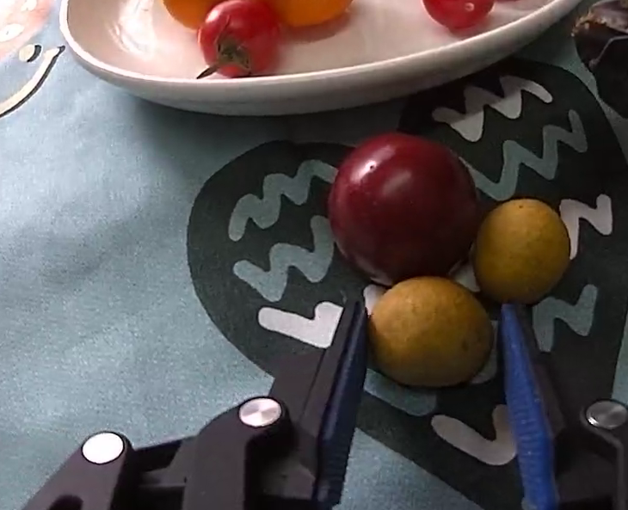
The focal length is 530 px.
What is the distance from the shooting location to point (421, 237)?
12.5cm

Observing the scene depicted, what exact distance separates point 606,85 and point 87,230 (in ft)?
0.533

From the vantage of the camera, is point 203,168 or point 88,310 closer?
point 88,310

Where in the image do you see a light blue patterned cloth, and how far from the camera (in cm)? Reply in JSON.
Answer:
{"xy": [2, 235], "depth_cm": 17.7}

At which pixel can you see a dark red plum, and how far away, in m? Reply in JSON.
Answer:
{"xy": [404, 207], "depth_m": 0.123}

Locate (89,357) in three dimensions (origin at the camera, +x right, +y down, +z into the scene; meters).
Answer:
(-0.068, 0.032, 0.147)

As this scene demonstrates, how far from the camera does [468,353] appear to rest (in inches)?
4.48

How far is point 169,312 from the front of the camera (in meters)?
0.151

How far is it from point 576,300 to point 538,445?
0.070 meters

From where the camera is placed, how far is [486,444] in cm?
11.6

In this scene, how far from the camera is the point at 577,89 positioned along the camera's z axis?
0.541 ft

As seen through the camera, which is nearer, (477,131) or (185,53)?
(477,131)

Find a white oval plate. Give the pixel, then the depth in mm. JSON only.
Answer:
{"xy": [552, 13], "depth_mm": 142}

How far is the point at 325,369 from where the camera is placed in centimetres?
9.9

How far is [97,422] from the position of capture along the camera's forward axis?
0.445 feet

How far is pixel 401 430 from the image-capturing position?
123 millimetres

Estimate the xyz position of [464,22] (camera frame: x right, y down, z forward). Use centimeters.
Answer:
(5.3, -8.5, 17.5)

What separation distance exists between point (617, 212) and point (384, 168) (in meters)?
0.078

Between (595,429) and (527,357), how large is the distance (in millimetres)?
26
